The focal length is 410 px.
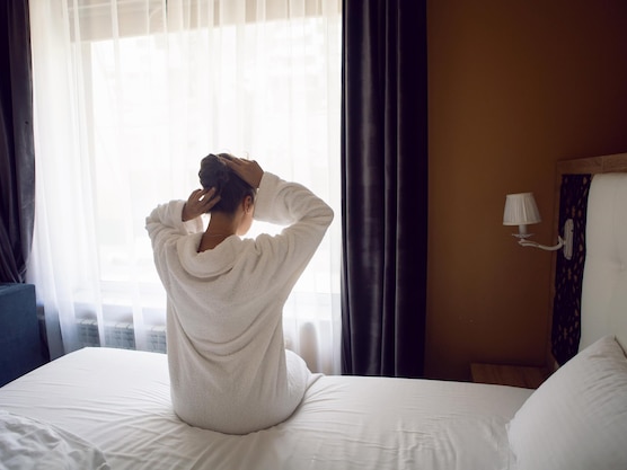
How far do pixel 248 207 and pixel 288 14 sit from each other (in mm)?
1194

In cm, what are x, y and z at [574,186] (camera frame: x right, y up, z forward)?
(101, 19, 160)

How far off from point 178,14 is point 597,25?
1954 mm

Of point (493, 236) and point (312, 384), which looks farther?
point (493, 236)

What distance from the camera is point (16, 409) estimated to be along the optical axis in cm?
140

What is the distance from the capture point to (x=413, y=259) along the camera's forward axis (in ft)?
6.32

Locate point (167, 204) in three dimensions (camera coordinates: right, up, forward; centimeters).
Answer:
(-51, 11, 145)

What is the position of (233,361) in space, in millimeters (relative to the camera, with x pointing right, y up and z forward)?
(-244, -388, 1271)

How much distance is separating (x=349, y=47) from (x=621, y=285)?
1.44 meters

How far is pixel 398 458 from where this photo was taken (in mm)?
1130

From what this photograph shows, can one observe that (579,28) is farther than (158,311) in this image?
No

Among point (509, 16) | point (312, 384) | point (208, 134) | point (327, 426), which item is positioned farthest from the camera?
point (208, 134)

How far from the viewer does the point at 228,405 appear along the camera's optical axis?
50.0 inches

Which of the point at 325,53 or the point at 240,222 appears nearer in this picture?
the point at 240,222

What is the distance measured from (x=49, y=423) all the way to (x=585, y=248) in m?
1.86

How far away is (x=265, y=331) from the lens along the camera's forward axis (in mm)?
1279

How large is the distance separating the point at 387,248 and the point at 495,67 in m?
0.96

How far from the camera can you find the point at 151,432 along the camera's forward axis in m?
1.28

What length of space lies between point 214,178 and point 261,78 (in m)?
0.96

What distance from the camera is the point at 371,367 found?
205cm

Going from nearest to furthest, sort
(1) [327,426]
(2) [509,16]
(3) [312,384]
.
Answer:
(1) [327,426] → (3) [312,384] → (2) [509,16]

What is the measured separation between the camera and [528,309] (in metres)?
1.98

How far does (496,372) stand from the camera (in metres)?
1.84
